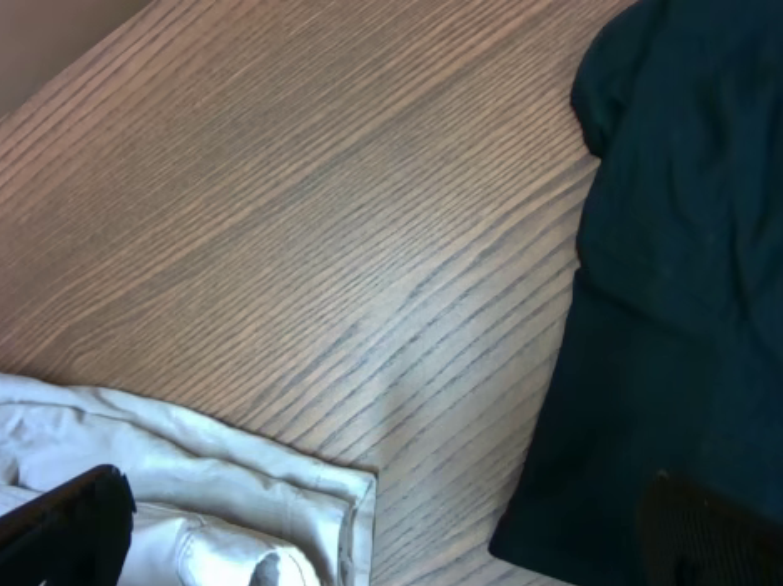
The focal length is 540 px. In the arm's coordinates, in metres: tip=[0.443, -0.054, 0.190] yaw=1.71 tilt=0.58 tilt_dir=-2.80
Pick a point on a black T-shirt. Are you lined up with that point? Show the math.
Black T-shirt: at (740, 376)
Where the gripper would land: (434, 414)
Gap right in the picture ≈ 0.148 m
Gap up in the picture ≈ 0.022 m
Picture right, in the arm's axes = (cos(yaw), sin(yaw)) = (cos(1.71), sin(1.71)) = (-0.139, 0.990)
Picture up, in the arm's axes = (-sin(yaw), cos(yaw)) = (-0.990, -0.139)
Move = gap right * picture right + gap up * picture up = 0.148 * (-0.139, 0.990) + 0.022 * (-0.990, -0.139) = (-0.042, 0.143) m
New position = tip + move = (0.443, -0.054) + (-0.042, 0.143) = (0.401, 0.089) m
Distance to move = sqrt((-0.042)^2 + 0.143^2) = 0.149 m
Lined up (within 0.02 m)? 0.149 >= 0.02, so no
